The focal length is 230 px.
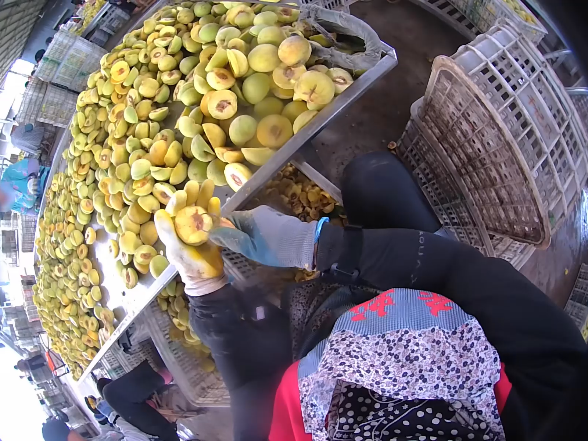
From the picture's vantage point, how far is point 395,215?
27.8cm

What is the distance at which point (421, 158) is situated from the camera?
59.3 cm

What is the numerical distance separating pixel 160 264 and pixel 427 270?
19.97 inches

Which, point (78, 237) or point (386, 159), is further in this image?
point (78, 237)

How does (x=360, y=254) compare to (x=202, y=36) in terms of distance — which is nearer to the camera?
(x=360, y=254)

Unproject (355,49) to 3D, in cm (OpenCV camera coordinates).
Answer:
(13.1, -33.1, 33.7)

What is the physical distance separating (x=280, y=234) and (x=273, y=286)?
40.7 cm

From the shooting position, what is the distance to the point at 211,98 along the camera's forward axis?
0.363m

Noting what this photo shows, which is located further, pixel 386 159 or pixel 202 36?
pixel 202 36

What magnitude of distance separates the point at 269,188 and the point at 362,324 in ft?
1.694

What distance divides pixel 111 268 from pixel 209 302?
50.0 cm

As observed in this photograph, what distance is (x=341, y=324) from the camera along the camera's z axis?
0.226 m

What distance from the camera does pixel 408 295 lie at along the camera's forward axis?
0.735 feet

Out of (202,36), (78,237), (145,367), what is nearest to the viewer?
(202,36)

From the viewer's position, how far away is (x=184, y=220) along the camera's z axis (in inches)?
11.19

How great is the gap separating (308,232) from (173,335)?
73.2 centimetres

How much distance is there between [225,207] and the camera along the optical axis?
1.199 ft

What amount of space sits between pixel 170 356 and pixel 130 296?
1.074 ft

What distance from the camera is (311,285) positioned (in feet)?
1.461

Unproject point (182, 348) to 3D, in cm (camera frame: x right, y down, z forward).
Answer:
(-44.0, 53.1, 73.2)

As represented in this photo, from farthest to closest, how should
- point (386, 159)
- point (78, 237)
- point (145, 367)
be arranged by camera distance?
point (145, 367), point (78, 237), point (386, 159)

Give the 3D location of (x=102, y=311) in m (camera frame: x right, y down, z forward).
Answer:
(-0.624, 0.311, 0.504)

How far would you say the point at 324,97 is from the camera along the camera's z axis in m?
0.314
